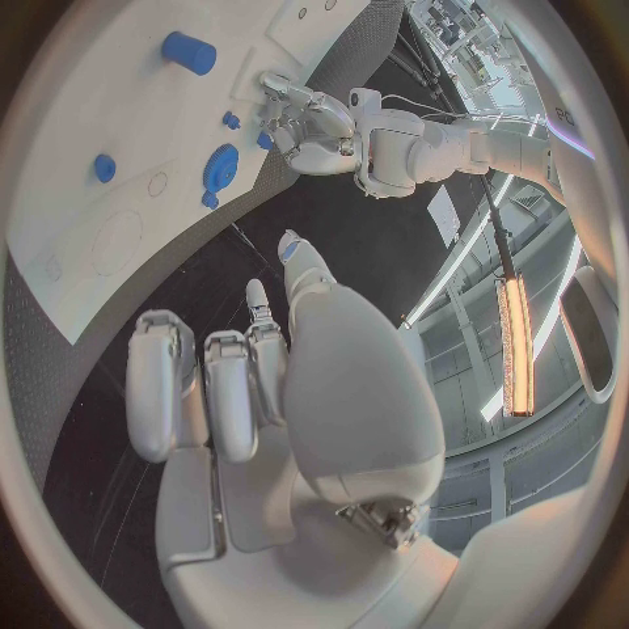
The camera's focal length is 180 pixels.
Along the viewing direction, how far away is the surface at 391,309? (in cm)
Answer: 110.3 cm.
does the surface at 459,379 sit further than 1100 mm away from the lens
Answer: Yes.
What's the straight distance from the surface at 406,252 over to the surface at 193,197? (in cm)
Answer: Somewhere around 114.6 cm.
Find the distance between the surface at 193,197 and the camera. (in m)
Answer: The camera is 0.191 m from the surface at 193,197.
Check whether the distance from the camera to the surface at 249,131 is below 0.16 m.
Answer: No.
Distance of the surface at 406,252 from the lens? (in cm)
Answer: 100.3 cm or so.
